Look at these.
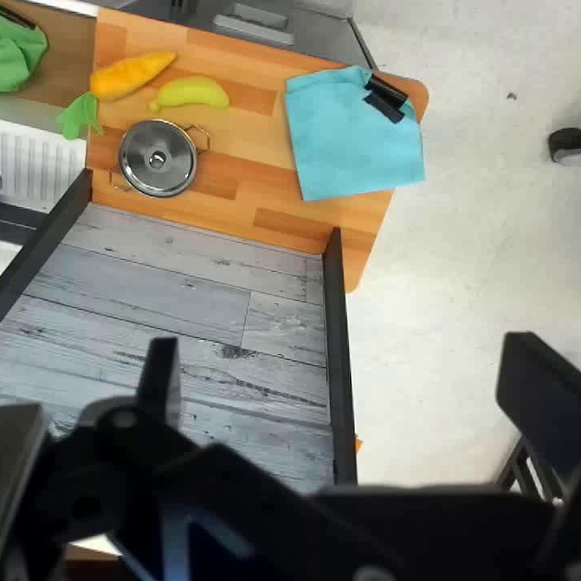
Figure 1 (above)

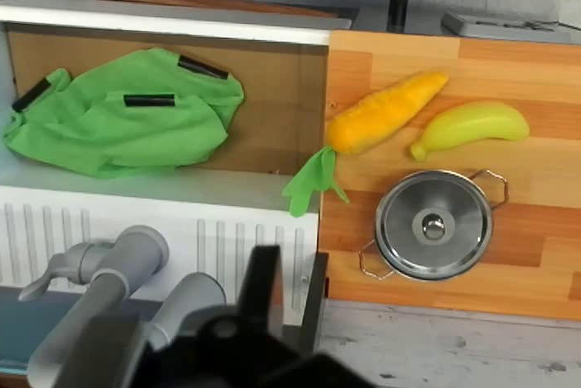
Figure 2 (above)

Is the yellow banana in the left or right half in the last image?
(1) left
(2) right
(2) right
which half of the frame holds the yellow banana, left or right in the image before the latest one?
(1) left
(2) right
(1) left
